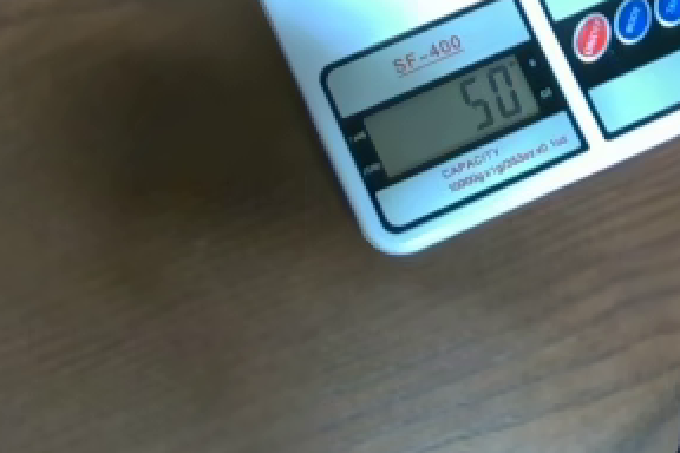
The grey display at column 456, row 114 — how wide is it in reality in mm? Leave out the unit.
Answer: 20
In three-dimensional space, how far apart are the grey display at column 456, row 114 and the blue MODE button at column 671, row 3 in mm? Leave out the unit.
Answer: 77
